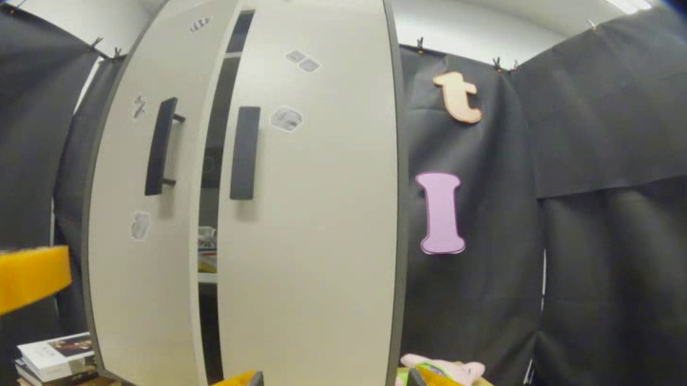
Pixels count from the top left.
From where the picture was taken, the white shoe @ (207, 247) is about 423mm away.
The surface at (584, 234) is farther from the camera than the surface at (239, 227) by 408mm.
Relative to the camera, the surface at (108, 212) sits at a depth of 343mm.
